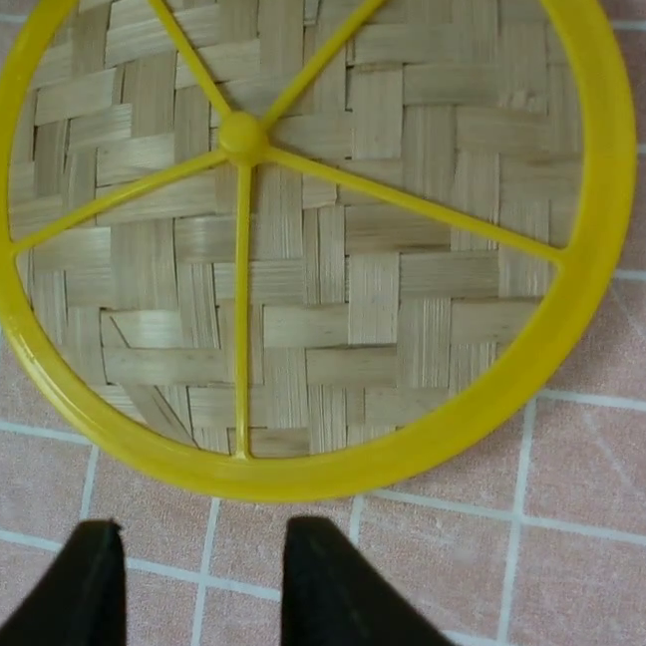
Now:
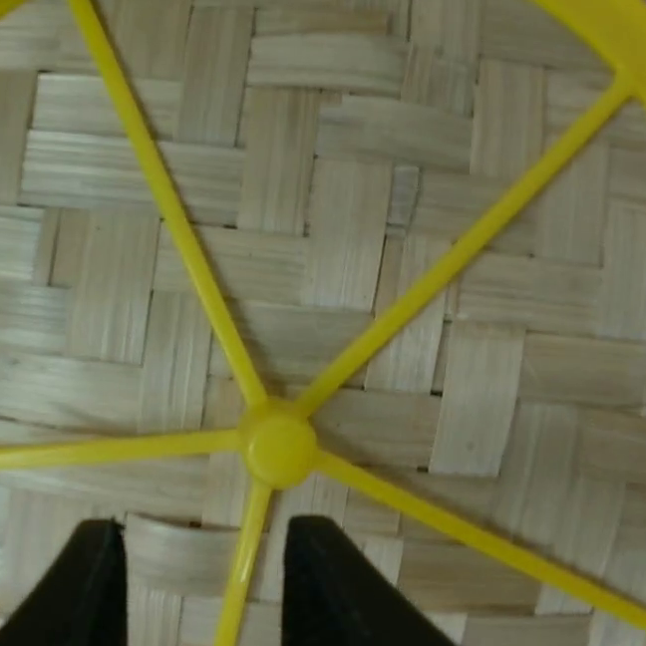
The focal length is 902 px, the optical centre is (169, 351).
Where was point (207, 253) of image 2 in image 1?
[203, 61]
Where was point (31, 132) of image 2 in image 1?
[108, 31]
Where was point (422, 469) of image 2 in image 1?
[347, 158]
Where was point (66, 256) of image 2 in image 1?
[129, 87]
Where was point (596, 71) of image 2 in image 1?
out of view
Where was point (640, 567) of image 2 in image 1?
[528, 212]
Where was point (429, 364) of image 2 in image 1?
[341, 93]
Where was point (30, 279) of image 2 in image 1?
[111, 104]
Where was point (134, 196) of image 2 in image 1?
[162, 45]
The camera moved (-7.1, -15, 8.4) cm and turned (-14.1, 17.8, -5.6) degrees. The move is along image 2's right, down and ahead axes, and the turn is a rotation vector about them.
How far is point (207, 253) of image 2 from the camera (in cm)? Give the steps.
In image 1: (203, 61)
Lens distortion: small
Without the rotation = (203, 61) rotated by (14.1, -17.8, 5.6) degrees = (-53, -237)
Disparity in y = -237 - 253 = -490 px
Pixels from centre = -237 - 351 = -588 px
Depth = (focal length * move down - pixels from centre * move ahead) / disparity = (902 * (-15) - (-588) * 8.4) / (-490) = (-13530 - (-4939.2)) / (-490) = -8590.8 / (-490) = 17.5 cm
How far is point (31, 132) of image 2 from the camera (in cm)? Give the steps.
In image 1: (108, 31)
Lens distortion: small
Without the rotation = (108, 31) rotated by (14.1, -17.8, 5.6) degrees = (-168, -308)
Disparity in y = -308 - 132 = -440 px
Pixels from centre = -308 - 351 = -659 px
Depth = (focal length * move down - pixels from centre * move ahead) / disparity = (902 * (-15) - (-659) * 8.4) / (-440) = (-13530 - (-5535.6)) / (-440) = -7994.4 / (-440) = 18.2 cm
